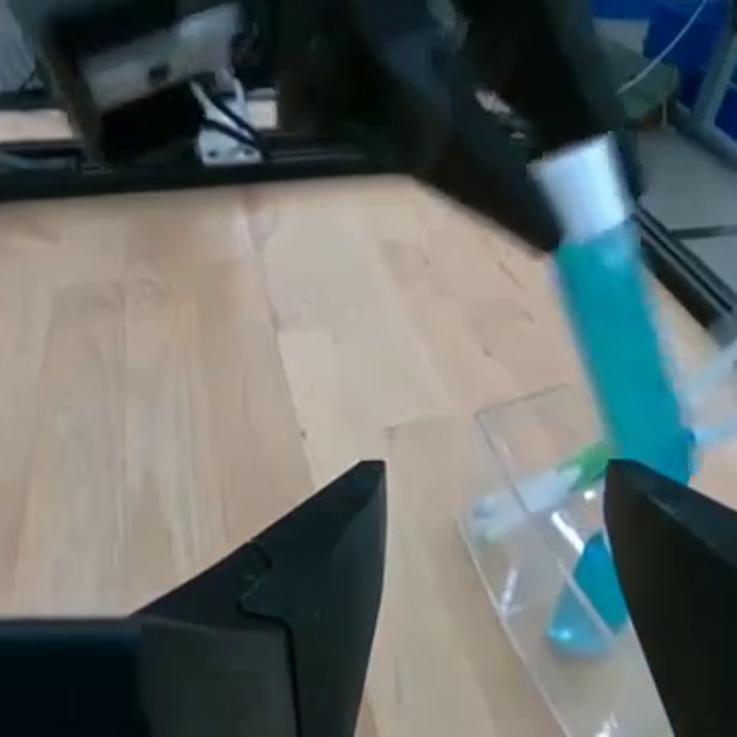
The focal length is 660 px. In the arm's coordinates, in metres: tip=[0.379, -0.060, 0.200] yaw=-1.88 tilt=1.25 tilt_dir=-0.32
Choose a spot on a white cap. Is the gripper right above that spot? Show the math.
White cap: at (576, 172)
Spot straight below the gripper: below the picture
Offset right in the picture ≈ 0.022 m
Offset up in the picture ≈ 0.076 m
Picture right, in the arm's axes = (cos(yaw), sin(yaw)) = (cos(-1.88), sin(-1.88)) = (-0.304, -0.953)
Picture up, in the arm's axes = (-sin(yaw), cos(yaw)) = (0.953, -0.304)
Move = offset right · picture right + offset up · picture up = 0.022 · (-0.304, -0.953) + 0.076 · (0.953, -0.304) = (0.066, -0.044) m
New position = tip + move = (0.379, -0.060) + (0.066, -0.044) = (0.445, -0.104) m
Length of the move = √(0.066² + (-0.044)²) = 0.079 m
Lined up (within 0.02 m)? 0.079 ≥ 0.02, so no
